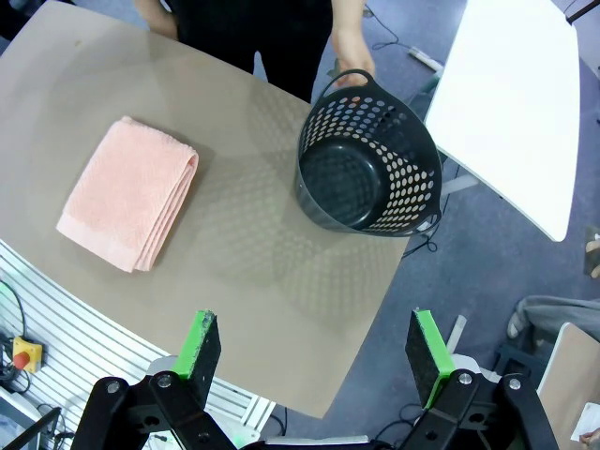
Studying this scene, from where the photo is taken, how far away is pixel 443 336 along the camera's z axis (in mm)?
1712

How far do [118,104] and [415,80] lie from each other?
1746 mm

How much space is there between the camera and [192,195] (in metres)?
0.650

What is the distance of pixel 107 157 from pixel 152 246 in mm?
194

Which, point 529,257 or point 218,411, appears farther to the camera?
point 529,257

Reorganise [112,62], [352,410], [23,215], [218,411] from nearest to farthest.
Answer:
[23,215] → [112,62] → [218,411] → [352,410]

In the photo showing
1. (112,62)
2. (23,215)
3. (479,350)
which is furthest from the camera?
(479,350)

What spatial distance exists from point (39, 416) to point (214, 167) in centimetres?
81.7

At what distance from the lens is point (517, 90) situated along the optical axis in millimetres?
866

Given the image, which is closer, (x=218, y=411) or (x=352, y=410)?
(x=218, y=411)

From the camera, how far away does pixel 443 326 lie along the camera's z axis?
172.0cm

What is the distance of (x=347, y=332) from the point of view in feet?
2.232

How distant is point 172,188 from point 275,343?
35.9 cm

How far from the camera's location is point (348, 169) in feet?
2.347

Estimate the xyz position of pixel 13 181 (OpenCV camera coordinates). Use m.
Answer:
(-0.663, -0.115, 0.573)

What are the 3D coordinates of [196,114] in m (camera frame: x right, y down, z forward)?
(-0.221, -0.246, 0.666)

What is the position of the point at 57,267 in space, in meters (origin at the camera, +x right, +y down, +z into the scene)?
(-0.512, 0.077, 0.582)

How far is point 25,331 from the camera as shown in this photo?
66.5cm

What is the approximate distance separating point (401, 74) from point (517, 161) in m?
1.239

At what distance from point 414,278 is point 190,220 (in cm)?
137.4

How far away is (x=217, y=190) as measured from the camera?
66.0cm

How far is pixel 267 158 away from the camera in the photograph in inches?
26.97

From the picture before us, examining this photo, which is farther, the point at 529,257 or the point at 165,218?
the point at 529,257
